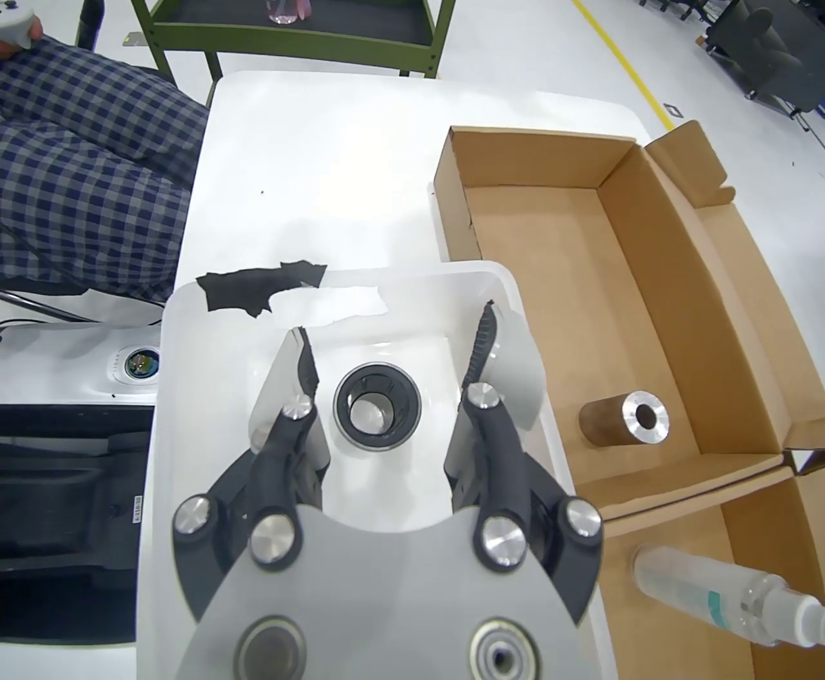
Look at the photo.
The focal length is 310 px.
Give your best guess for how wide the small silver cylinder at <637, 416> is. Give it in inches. 1.4 in
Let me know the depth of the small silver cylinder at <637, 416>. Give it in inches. 8.7 in
